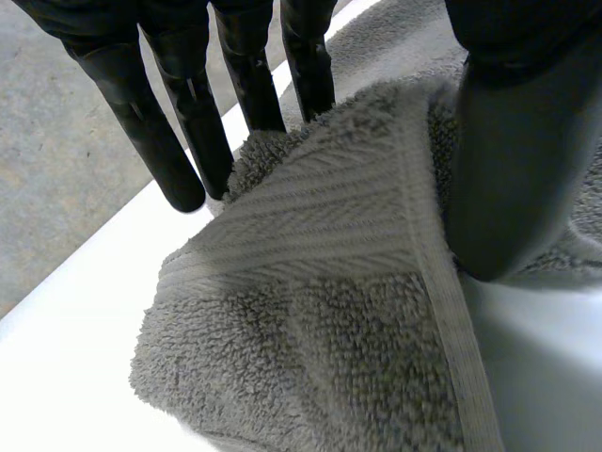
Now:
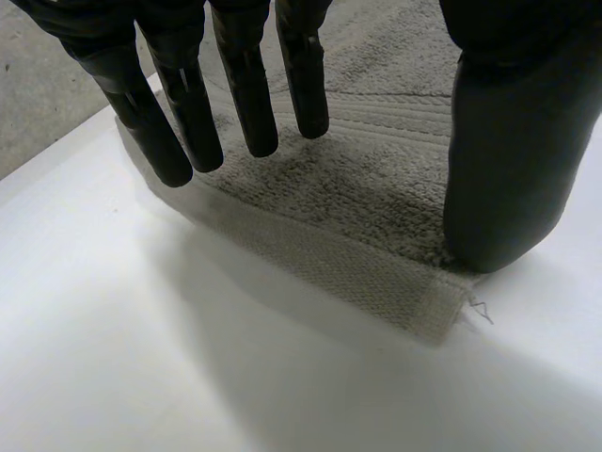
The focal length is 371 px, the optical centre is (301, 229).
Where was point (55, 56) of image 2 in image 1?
[120, 138]
